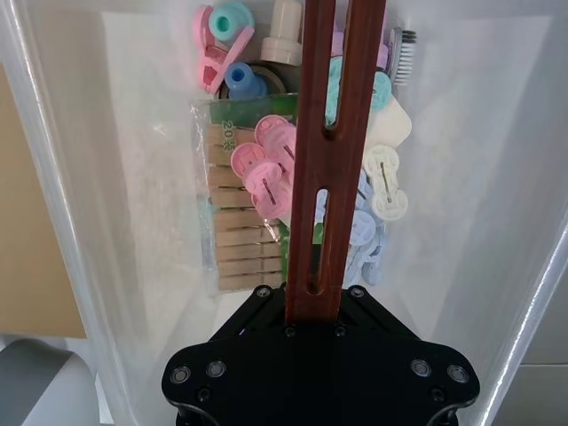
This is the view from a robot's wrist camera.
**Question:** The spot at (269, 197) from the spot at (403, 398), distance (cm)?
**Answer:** Just about 15.4cm.

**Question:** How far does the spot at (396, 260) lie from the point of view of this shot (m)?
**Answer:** 0.296m.

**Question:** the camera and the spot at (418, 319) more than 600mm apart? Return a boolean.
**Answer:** false

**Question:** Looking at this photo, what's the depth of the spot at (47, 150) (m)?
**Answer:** It's 0.118m away.

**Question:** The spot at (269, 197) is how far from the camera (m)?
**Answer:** 0.232m, roughly.

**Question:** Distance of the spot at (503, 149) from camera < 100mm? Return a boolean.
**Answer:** false

